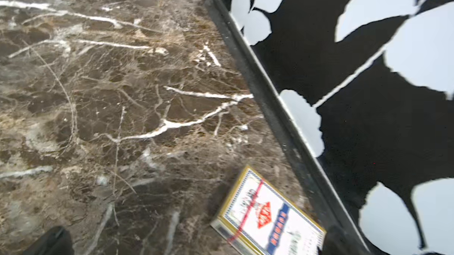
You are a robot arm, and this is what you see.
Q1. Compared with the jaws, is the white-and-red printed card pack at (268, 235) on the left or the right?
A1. right

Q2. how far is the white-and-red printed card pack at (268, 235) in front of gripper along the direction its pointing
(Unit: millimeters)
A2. 71

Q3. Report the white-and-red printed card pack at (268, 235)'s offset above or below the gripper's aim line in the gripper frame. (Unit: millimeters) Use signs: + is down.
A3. 99

